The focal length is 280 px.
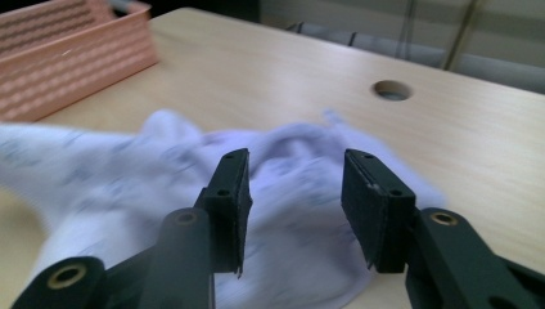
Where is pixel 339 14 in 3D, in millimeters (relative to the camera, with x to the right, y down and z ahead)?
(354, -725, 1449)

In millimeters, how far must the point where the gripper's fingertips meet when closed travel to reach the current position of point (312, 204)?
68

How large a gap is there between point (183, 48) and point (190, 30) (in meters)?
0.087

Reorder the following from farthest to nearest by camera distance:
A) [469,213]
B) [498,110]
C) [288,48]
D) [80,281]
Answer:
[288,48], [498,110], [469,213], [80,281]

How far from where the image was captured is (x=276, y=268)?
7.09 inches

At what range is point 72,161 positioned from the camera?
187 mm

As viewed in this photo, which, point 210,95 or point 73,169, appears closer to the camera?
point 73,169

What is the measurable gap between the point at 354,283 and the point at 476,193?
0.466 feet

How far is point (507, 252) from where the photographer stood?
0.664 feet

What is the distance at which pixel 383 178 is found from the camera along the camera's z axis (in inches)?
3.14

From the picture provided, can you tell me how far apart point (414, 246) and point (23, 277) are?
0.921ft

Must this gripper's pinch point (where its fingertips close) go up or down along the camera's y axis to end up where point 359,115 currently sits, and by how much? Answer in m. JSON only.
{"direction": "up", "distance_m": 0.052}

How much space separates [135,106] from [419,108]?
363mm

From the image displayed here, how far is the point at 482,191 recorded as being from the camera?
0.241 meters

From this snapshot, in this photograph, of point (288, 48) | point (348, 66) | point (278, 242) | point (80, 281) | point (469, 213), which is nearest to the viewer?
point (80, 281)

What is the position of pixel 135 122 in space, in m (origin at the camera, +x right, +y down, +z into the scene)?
(-0.171, -0.039, 0.349)

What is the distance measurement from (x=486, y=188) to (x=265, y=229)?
0.203m

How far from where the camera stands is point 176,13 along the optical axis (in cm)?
64.5

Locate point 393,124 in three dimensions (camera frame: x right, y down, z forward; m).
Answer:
(0.137, -0.033, 0.312)

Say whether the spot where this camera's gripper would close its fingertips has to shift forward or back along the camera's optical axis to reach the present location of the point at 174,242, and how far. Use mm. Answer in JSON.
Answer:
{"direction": "back", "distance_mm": 52}

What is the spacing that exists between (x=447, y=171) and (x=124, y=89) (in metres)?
0.429

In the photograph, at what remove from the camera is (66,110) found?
0.384 metres

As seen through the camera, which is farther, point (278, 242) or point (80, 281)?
point (278, 242)

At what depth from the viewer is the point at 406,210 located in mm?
70

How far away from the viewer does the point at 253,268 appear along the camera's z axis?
17.9 centimetres

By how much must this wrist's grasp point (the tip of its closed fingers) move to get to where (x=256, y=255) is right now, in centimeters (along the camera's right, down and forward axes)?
(-1.9, 5.9, 6.7)

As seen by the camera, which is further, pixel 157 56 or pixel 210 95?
pixel 157 56
